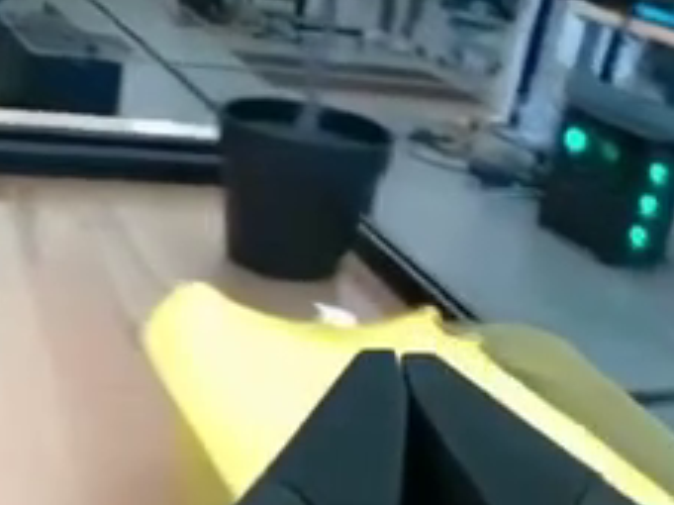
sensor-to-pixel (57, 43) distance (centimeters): 237
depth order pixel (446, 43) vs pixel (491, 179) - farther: pixel (446, 43)
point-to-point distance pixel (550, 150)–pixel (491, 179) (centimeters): 40
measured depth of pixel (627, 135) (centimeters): 337
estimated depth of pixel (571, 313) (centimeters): 296
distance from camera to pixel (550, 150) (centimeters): 368
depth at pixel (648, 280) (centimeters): 333
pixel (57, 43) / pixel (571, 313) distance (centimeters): 168
